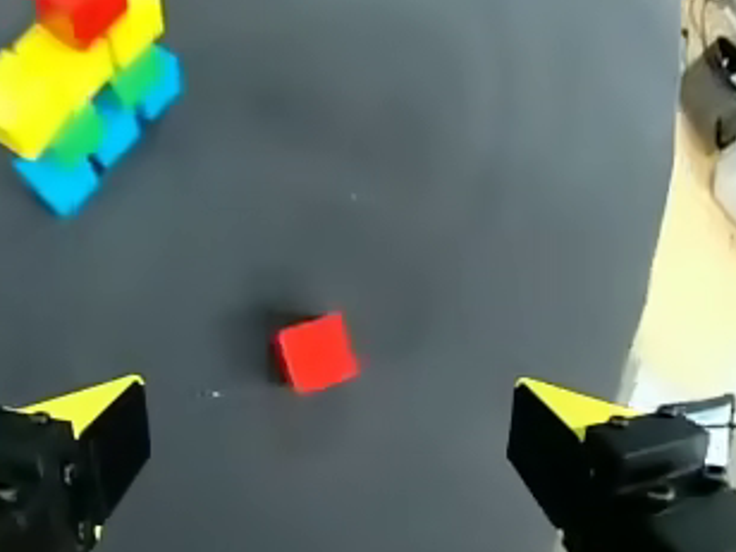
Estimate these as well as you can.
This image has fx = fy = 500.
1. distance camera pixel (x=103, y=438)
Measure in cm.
Roughly 8.7cm from the viewpoint.
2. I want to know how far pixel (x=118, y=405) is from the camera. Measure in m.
Around 0.096m.
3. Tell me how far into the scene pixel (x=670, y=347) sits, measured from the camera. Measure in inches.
50.5in.
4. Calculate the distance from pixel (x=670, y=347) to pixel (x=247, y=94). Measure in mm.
My estimate is 1430mm.
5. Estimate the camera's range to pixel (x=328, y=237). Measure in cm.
27.4cm, roughly.
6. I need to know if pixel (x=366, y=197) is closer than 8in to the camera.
No
